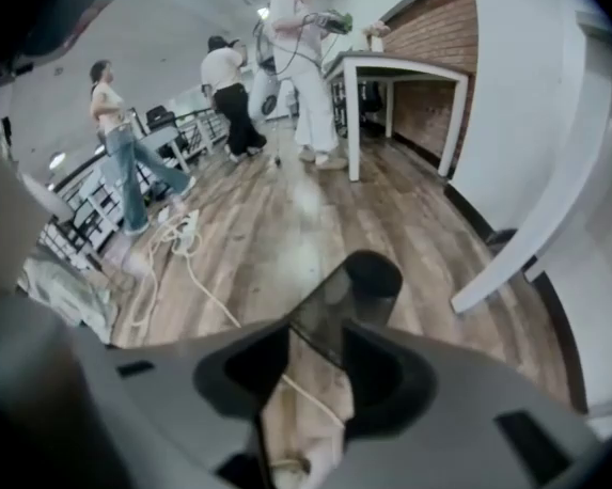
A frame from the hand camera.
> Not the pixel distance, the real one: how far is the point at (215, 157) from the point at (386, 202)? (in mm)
2840 mm.
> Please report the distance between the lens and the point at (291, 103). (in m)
4.192 m.
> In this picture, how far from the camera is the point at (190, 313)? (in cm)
56.0 cm.
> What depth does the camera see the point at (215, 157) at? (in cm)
235.8 cm.
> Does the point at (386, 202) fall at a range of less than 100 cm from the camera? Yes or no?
Yes.
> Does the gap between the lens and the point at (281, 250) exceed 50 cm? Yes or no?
Yes.
